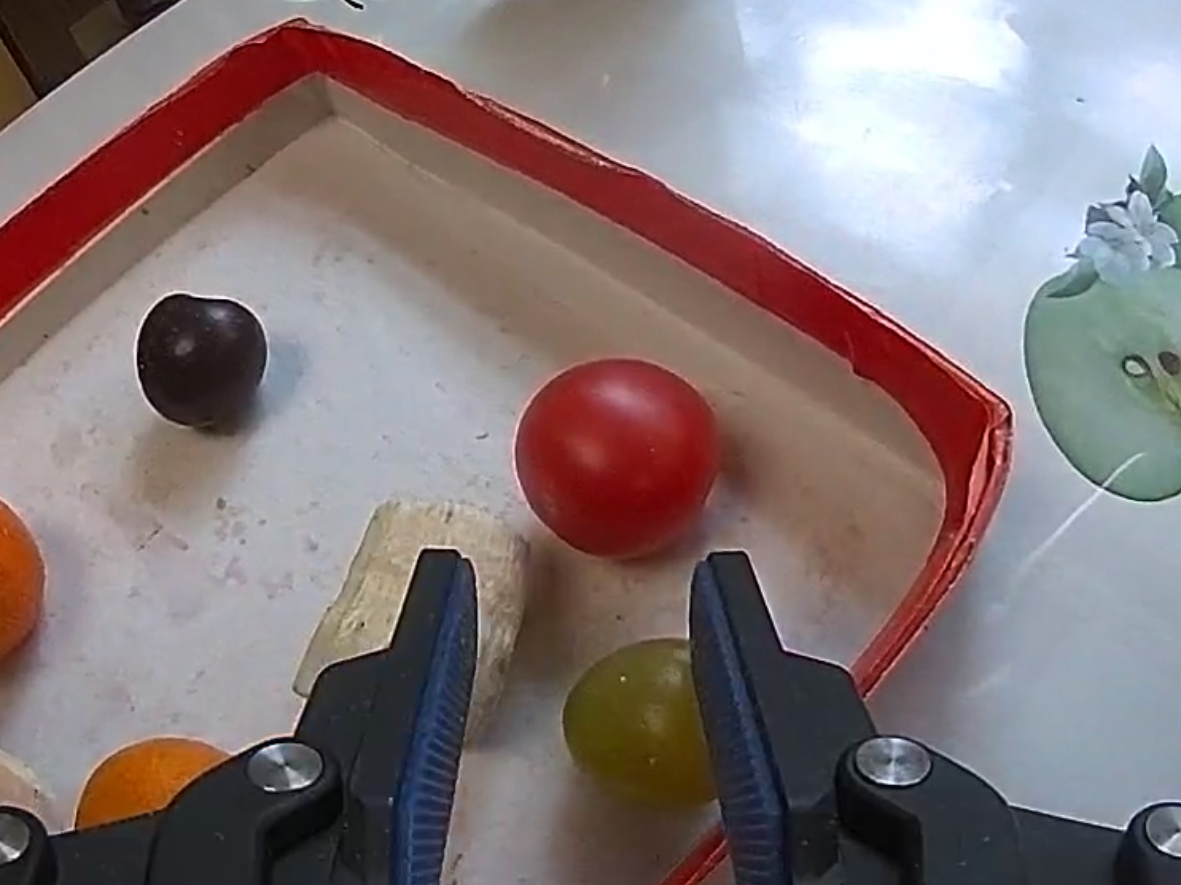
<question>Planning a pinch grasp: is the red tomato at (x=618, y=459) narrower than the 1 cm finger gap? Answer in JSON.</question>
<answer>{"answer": false}</answer>
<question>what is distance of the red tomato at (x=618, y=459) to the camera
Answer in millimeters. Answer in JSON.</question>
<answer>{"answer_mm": 148}</answer>
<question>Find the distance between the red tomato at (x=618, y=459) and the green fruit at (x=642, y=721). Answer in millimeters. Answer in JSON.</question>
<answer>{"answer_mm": 40}</answer>
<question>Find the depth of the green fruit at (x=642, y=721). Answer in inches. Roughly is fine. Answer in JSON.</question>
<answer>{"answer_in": 5}</answer>
